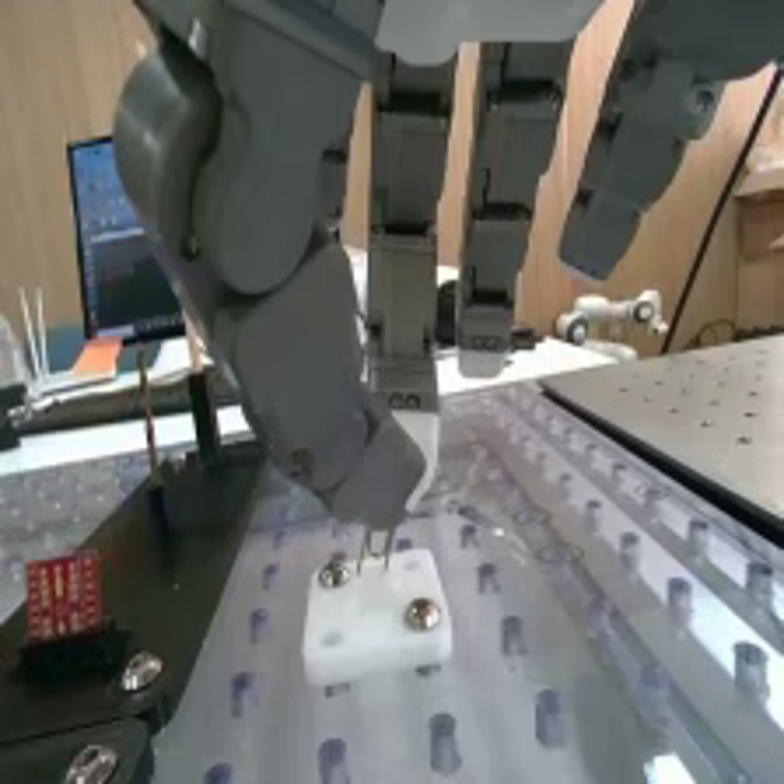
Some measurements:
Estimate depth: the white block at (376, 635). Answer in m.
0.127m
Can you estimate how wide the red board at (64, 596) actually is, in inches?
0.7in
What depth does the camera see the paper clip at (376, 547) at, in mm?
168mm
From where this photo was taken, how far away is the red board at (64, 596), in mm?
135mm
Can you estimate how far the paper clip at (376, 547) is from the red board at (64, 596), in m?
0.093m
